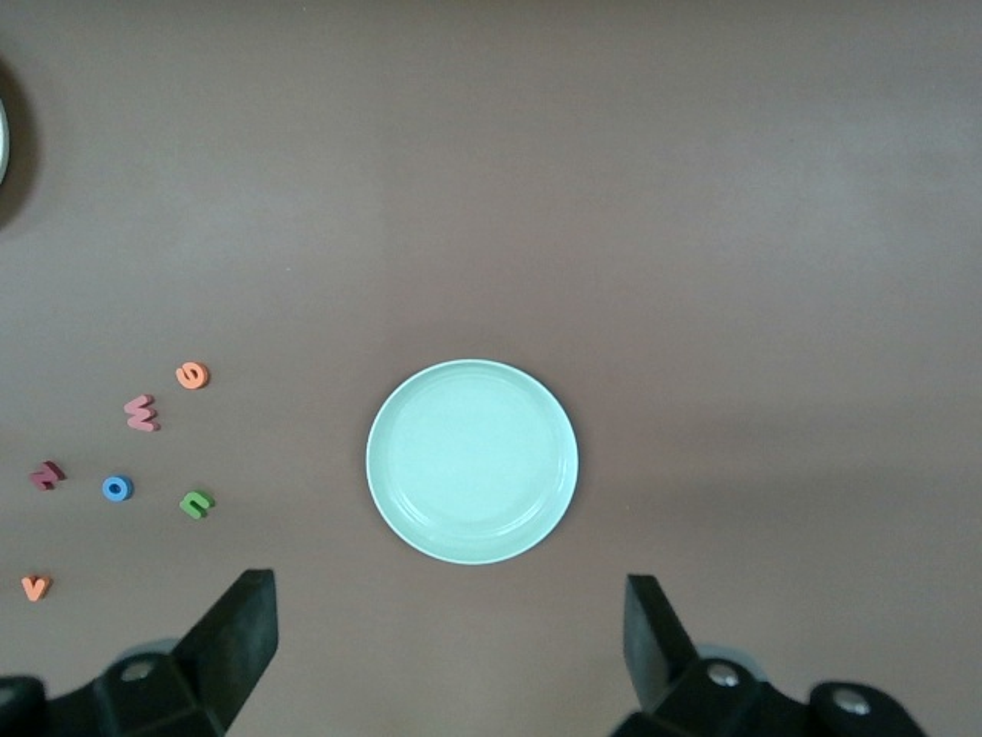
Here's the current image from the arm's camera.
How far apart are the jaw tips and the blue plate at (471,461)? Approximately 0.415 m.
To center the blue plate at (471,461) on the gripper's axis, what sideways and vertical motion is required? 0.008 m left, 0.076 m down.
